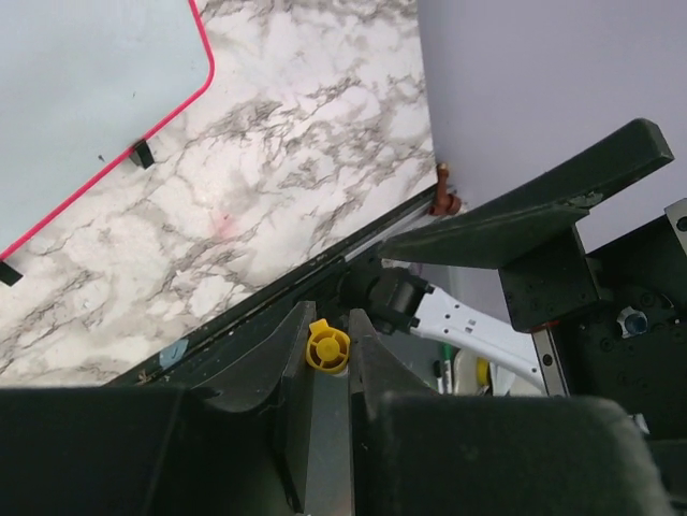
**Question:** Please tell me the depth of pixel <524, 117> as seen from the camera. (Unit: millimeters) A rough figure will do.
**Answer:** 649

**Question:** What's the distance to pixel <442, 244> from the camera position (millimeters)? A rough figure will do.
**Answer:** 198

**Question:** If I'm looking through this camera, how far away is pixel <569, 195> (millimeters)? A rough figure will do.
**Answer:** 179

